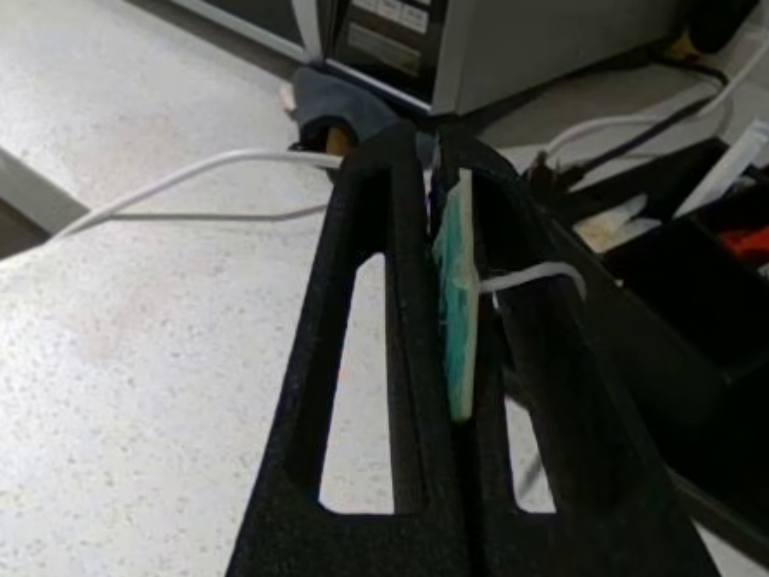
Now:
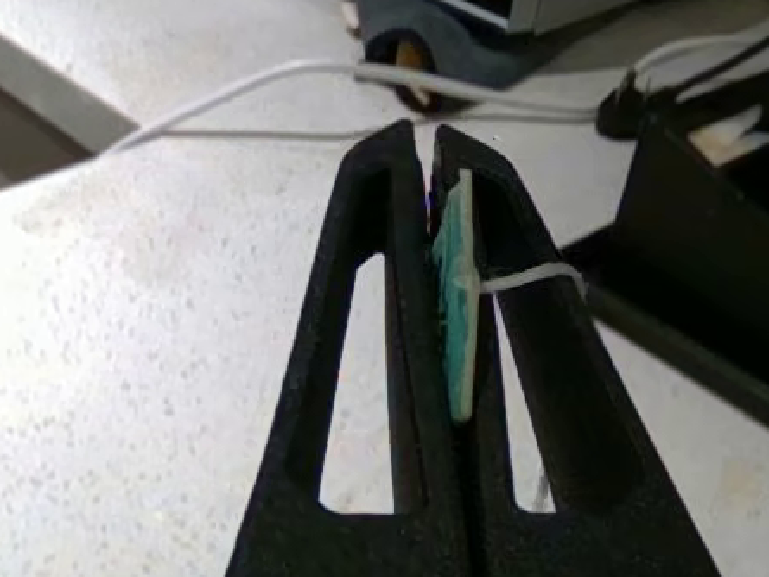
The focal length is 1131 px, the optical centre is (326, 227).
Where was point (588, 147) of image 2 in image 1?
hidden
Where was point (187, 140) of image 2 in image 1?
[133, 223]
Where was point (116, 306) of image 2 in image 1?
[64, 385]
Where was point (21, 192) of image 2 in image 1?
out of view
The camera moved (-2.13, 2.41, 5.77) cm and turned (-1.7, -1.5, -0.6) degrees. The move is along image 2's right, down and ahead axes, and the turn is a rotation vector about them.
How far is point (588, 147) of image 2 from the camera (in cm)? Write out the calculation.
Match in image 1: hidden, so can't triangulate
Depth by eye ≈ 65.1 cm
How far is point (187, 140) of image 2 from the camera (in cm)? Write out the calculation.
Match in image 1: (133, 223)
Lens distortion: small
Corrected for the turn = (133, 223) rotated by (1.7, 1.5, 0.6) degrees = (163, 188)
Disparity in y = 188 - 140 = 48 px
Pixels from centre = 188 - 227 = -39 px
Depth = (focal length × move down - pixels from centre × move ahead) / disparity = (1131 × 2.41 - (-39) × 5.77) / 48 = (2725.71 - (-225.03)) / 48 = 2950.74 / 48 = 61.5 cm
